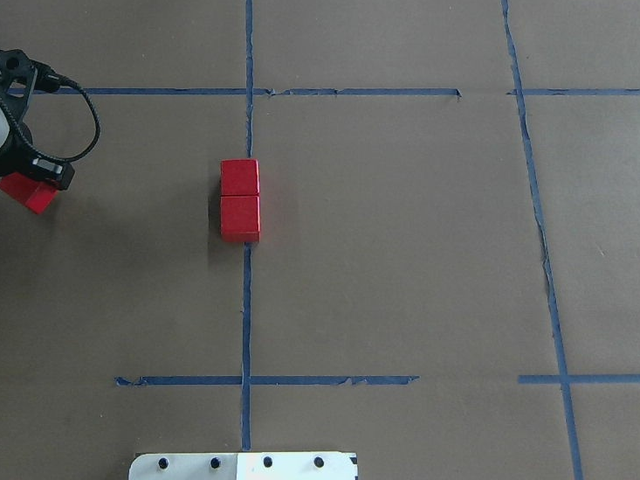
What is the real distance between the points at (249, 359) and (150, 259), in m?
0.183
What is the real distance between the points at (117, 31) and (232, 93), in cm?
20.7
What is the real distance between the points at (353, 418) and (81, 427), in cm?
32.8
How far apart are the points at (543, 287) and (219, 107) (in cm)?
50.2
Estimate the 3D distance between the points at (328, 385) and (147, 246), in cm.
29.3
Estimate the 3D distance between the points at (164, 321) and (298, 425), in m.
0.208
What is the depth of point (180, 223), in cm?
82.7
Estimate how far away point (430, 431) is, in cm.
73.7
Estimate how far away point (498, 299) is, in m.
0.794
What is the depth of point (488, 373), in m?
0.762
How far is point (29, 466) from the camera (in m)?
0.716
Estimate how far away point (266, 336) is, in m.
0.775
